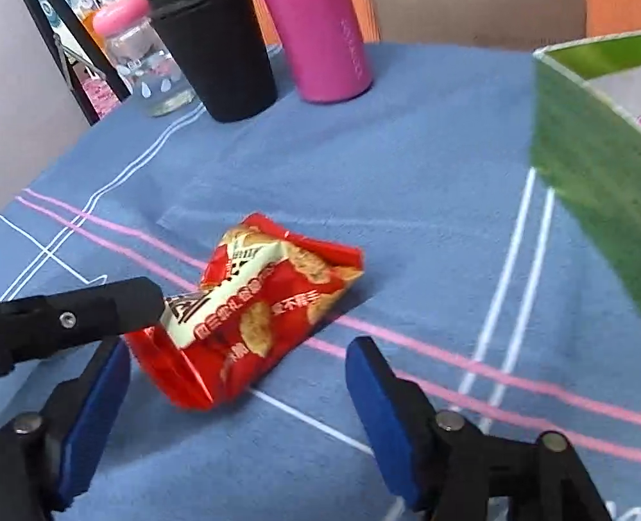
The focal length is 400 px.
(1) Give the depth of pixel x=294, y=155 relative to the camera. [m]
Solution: 0.258 m.
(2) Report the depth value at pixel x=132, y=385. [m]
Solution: 0.168 m.
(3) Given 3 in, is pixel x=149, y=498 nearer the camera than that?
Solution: No.
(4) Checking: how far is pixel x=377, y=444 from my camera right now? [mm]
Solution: 93 mm.
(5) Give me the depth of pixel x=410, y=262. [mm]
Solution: 181 mm.
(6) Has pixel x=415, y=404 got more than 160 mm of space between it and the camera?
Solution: No.
